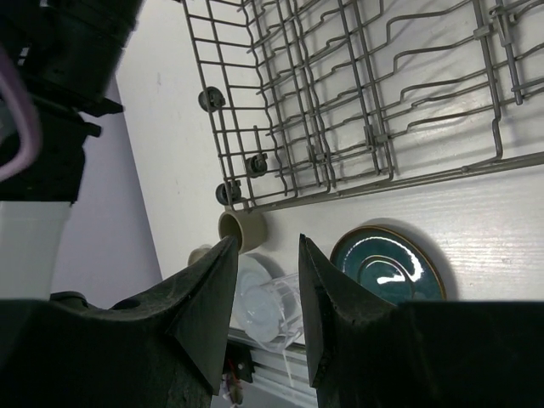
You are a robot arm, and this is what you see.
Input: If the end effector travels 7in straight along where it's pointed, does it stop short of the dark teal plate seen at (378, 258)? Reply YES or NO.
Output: NO
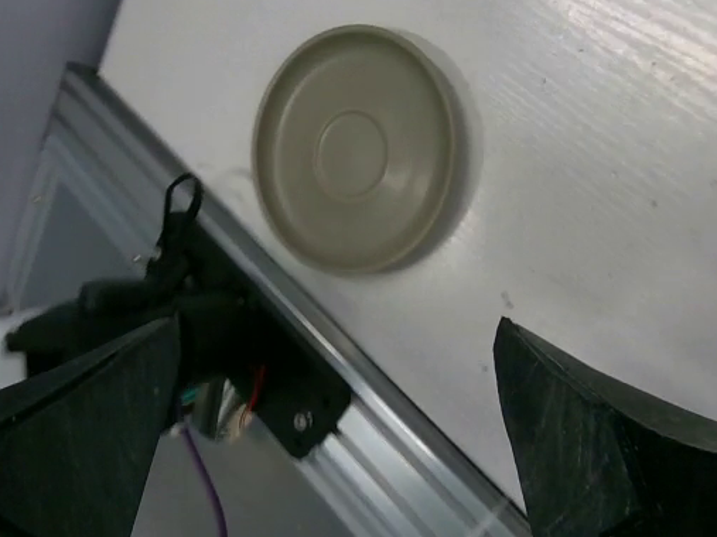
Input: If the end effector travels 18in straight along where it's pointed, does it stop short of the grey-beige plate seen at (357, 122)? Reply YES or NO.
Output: NO
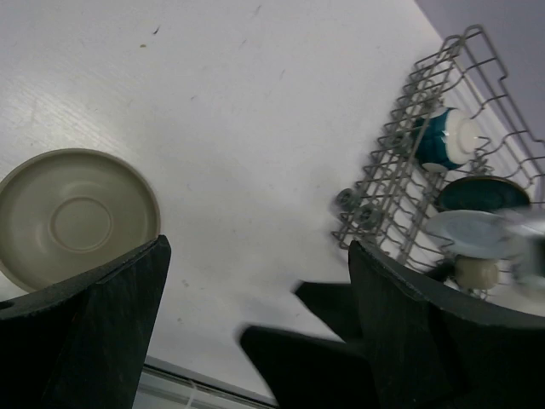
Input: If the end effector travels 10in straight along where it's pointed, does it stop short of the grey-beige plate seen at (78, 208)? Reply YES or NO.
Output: NO
